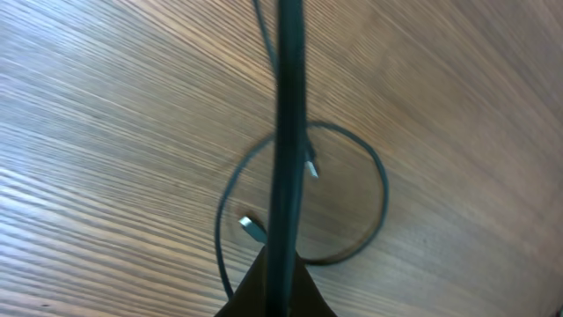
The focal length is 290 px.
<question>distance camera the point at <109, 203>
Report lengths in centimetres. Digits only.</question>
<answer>20.0</answer>
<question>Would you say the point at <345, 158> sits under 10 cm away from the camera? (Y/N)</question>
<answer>N</answer>
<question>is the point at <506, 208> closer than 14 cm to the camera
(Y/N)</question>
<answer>N</answer>
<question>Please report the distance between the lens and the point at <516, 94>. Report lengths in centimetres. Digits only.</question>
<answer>30.7</answer>
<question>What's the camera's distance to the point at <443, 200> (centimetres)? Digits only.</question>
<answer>31.3</answer>
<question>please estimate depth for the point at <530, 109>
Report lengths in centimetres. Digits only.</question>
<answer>32.1</answer>
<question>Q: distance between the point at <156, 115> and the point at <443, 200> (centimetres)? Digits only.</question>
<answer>29.9</answer>
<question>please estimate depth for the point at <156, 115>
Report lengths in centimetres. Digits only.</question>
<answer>19.5</answer>
